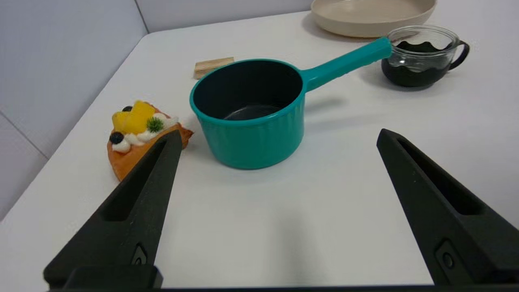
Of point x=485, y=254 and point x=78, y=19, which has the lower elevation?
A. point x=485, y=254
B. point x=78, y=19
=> B
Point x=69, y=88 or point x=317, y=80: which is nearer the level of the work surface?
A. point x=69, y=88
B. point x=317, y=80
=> A
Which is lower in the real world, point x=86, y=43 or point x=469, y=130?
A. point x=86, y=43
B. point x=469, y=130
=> B
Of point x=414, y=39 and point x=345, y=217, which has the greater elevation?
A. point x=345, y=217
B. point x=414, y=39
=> B
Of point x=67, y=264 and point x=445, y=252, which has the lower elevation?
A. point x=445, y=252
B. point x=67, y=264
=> A
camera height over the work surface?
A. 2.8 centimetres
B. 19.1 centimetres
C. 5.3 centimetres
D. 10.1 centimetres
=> B
